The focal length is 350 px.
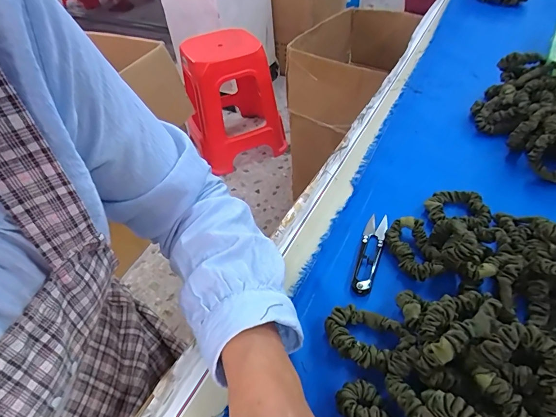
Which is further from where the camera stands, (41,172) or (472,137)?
(472,137)

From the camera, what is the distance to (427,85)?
58.8 cm

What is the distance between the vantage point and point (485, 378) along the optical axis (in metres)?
0.230

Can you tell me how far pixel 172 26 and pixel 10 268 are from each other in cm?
177.0

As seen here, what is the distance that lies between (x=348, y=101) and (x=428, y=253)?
68.3 cm

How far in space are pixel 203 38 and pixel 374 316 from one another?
139.0 centimetres

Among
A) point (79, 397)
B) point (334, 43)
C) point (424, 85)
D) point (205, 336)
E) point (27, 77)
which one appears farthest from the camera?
point (334, 43)

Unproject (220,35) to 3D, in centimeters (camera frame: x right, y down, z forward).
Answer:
(-23.0, -68.9, 141.4)

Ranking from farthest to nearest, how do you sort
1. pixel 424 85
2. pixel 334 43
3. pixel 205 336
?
pixel 334 43
pixel 424 85
pixel 205 336

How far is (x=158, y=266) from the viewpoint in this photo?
1234 millimetres

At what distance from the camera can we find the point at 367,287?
0.323 metres

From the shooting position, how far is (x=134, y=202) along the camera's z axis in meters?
0.293

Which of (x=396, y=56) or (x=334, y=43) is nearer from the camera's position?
(x=396, y=56)

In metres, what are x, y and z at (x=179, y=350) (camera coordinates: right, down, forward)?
(-0.111, 0.160, 0.400)

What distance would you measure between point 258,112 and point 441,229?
5.020 feet

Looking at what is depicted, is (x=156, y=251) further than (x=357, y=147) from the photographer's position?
Yes

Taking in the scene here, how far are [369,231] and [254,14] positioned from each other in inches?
65.18

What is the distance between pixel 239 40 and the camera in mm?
1391

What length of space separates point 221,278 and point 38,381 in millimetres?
129

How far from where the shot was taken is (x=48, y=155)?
19.9 centimetres

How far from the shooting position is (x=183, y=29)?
1661mm

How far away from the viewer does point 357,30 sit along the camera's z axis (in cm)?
123.5

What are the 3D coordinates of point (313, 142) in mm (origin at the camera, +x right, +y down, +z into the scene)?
(113, -209, 1117)
